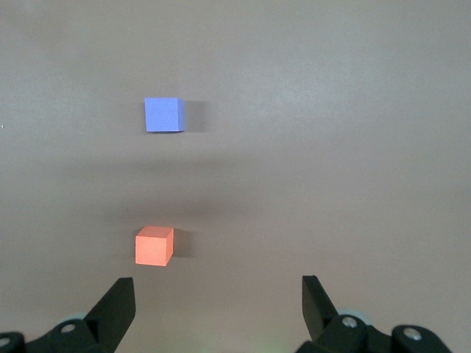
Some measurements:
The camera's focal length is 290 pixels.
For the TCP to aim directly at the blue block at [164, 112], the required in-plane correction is 11.7 cm to the left and 13.6 cm up.
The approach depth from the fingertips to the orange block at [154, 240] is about 39.1 cm.
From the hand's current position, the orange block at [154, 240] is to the left.
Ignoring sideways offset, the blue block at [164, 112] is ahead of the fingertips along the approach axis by 36.7 cm.
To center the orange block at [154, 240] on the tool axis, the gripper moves 14.9 cm to the left and 11.1 cm down.
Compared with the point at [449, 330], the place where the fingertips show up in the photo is higher.
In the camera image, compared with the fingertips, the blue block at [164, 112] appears higher.
